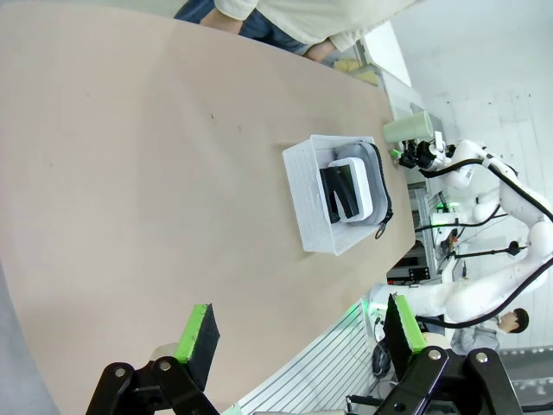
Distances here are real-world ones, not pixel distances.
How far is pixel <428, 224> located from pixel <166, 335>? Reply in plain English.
They're about 1756 mm apart.
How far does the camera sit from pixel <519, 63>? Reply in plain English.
1962 mm.
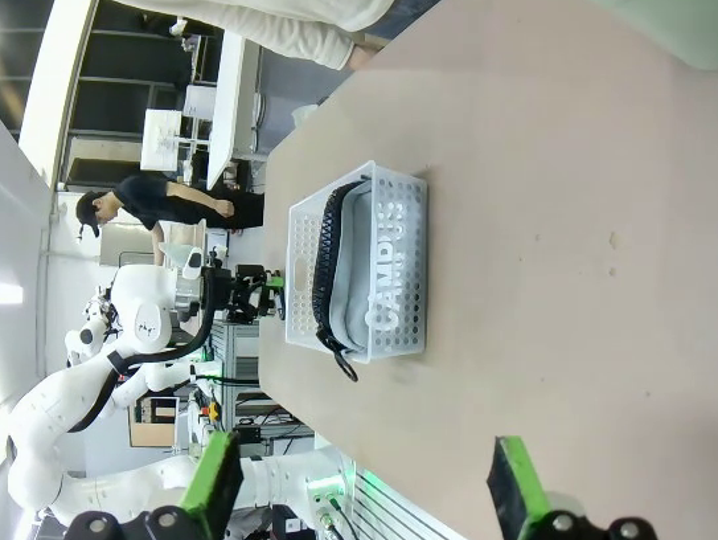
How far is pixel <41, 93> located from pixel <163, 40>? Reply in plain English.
They're about 1479 mm apart.
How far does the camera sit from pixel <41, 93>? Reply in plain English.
4198 mm.
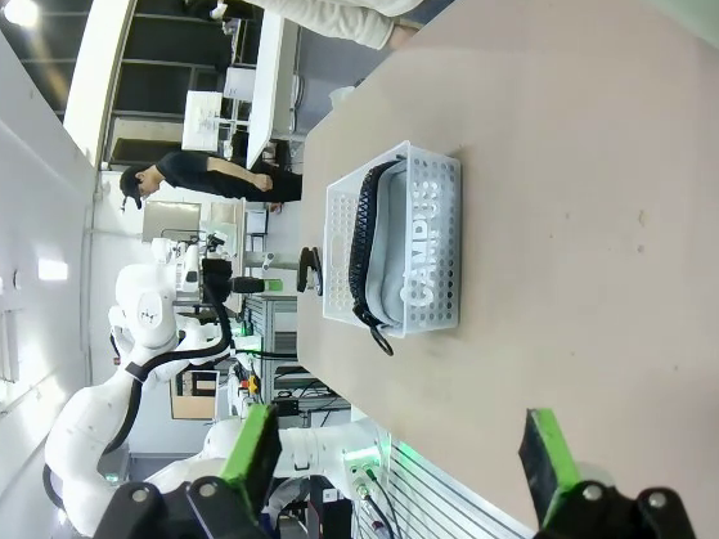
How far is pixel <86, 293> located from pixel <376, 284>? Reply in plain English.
They're about 5636 mm apart.
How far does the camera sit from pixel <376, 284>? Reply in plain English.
538 mm.
